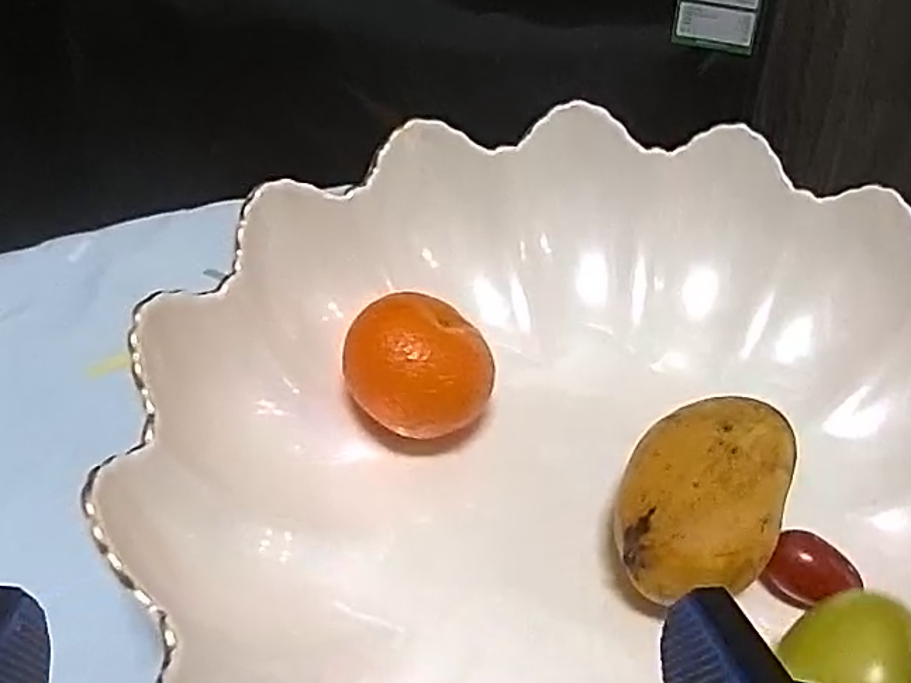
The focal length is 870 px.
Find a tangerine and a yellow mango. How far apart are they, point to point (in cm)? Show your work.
Tangerine: at (420, 362), depth ≈ 25.1 cm
Yellow mango: at (701, 487), depth ≈ 21.3 cm
Difference in the image plane ≈ 7.9 cm
Depth difference = 25.1 - 21.3 = 3.8 cm
Distance = √(difference in the image plane² + depth difference²) = √(7.9² + 3.8²) = 8.8 cm
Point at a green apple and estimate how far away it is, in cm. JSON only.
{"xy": [865, 666], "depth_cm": 15.7}
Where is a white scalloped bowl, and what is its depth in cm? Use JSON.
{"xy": [310, 531], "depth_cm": 24.5}
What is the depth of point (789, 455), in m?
0.23
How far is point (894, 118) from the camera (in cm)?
39.6
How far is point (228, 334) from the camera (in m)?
0.25
